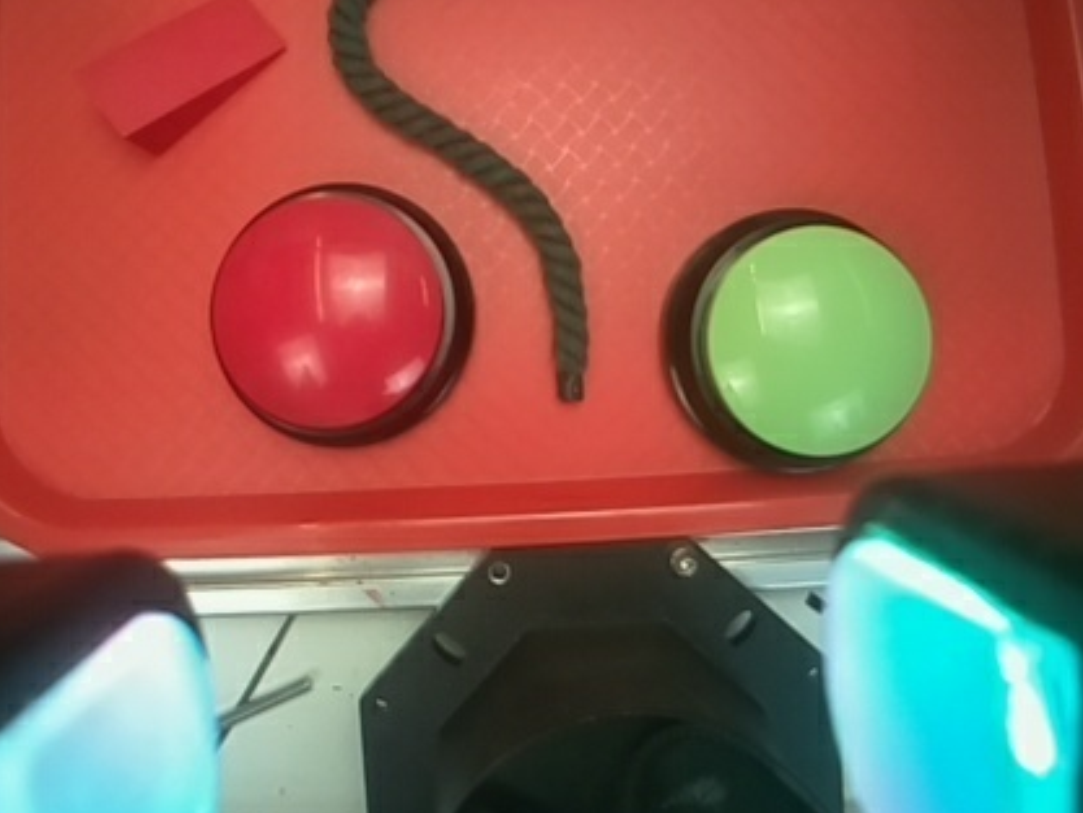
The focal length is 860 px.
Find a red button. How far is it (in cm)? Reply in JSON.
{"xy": [333, 315], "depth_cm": 26.4}
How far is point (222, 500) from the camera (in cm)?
28.5
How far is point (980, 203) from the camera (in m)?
0.303
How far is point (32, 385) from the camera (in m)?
0.287
